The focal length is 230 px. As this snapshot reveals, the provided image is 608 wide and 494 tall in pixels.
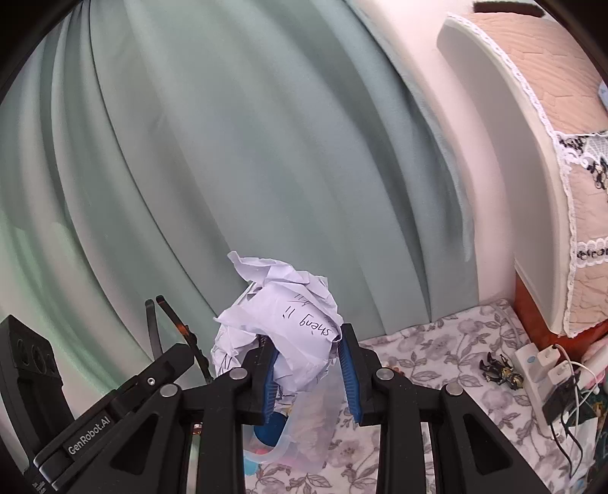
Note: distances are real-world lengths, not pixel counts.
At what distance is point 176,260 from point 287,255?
0.873 feet

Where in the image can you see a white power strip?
(531,368)

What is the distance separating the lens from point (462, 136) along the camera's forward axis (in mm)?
292

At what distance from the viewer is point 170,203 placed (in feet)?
1.438

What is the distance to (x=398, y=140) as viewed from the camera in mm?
283

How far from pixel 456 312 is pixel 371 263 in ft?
0.857

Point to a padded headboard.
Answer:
(532, 152)

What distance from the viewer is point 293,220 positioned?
41.5cm

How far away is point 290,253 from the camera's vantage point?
1.455 ft

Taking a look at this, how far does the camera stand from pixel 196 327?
1.693ft

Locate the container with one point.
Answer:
[304, 437]

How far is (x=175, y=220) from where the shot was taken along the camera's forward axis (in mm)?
455

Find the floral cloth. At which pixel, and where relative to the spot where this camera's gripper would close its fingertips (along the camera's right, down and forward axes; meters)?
(437, 353), offset (0.276, 0.138, 0.284)

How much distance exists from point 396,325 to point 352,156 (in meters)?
0.374

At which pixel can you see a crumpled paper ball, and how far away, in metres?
(289, 327), 0.102 metres

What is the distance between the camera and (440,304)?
0.447 m

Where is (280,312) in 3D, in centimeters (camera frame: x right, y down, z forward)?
(-1.1, 1.9, 10.7)

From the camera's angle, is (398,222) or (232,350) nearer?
(232,350)

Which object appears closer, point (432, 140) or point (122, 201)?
point (432, 140)

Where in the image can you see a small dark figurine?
(502, 371)

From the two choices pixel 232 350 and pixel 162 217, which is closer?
pixel 232 350

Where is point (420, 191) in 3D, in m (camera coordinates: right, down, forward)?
(0.179, -0.121, 0.319)

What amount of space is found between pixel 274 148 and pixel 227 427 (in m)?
0.394
